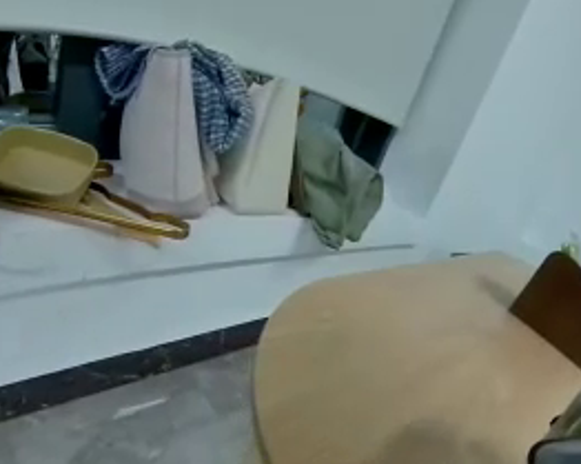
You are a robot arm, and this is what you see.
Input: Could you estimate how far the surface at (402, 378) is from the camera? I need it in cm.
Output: 24.5 cm.
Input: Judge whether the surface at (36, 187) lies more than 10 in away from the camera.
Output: Yes.
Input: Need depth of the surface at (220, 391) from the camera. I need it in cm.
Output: 70.4 cm.
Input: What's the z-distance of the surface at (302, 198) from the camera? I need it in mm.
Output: 697 mm.
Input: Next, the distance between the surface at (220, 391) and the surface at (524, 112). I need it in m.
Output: 1.382 m.
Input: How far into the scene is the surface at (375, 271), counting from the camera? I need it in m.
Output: 0.411 m.
